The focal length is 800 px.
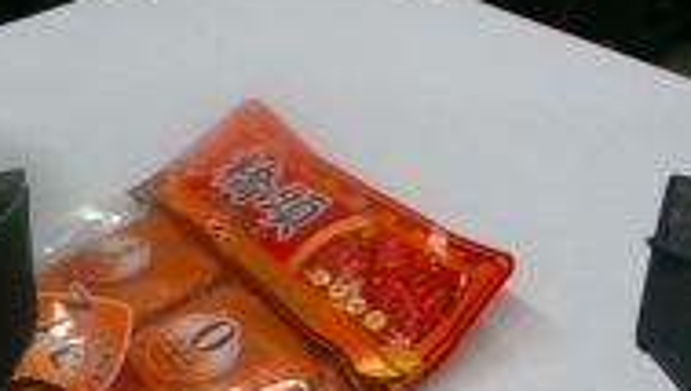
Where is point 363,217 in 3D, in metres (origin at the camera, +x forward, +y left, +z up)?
(0.377, -0.007, -0.010)

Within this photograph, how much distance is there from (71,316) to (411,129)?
0.23 metres

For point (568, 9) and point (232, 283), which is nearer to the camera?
point (232, 283)

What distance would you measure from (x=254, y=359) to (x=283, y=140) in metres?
0.15

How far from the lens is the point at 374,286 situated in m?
0.34

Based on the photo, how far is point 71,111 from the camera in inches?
19.24

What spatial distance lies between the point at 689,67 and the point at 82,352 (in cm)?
177.9

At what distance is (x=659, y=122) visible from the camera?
1.555 feet

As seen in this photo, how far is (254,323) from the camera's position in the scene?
31.7 cm

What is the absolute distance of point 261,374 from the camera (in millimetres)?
299

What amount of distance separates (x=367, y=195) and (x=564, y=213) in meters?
0.10

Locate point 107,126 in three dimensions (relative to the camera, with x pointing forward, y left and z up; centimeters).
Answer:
(47.3, 14.6, 4.3)

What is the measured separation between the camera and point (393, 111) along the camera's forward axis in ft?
1.59

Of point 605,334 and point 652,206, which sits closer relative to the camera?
point 605,334

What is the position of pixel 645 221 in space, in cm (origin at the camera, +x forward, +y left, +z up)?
(40.2, -14.3, -1.2)

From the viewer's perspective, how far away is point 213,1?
620 mm

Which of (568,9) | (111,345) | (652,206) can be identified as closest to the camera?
(111,345)

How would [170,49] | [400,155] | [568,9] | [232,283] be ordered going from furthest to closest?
[568,9] > [170,49] > [400,155] > [232,283]

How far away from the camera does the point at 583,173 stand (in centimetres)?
43.3

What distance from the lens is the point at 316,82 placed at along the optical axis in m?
0.52

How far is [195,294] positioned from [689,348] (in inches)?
10.20

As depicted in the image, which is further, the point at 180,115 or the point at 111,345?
the point at 180,115

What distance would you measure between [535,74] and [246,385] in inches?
12.27
